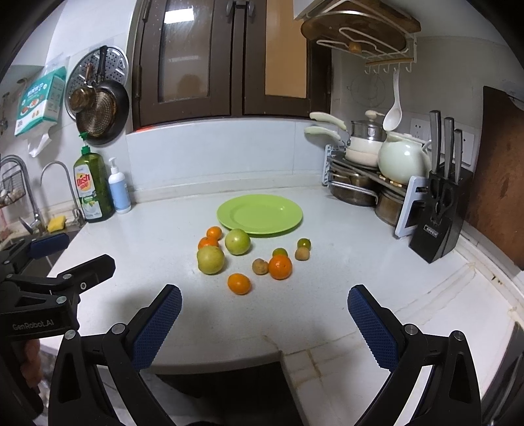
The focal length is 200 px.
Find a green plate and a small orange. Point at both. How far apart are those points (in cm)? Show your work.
Green plate: at (257, 213), depth ≈ 54.3 cm
Small orange: at (281, 266), depth ≈ 32.4 cm
Offset across the image ≈ 10.9 cm
Depth offset = 54.3 - 32.4 = 21.9 cm
Straight-line distance = √(offset across the image² + depth offset²) = √(10.9² + 21.9²) = 24.5 cm
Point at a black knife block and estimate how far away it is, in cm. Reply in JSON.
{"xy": [435, 237], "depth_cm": 33.9}
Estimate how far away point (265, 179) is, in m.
0.710
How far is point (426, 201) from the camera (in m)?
0.358
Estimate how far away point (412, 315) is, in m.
0.247
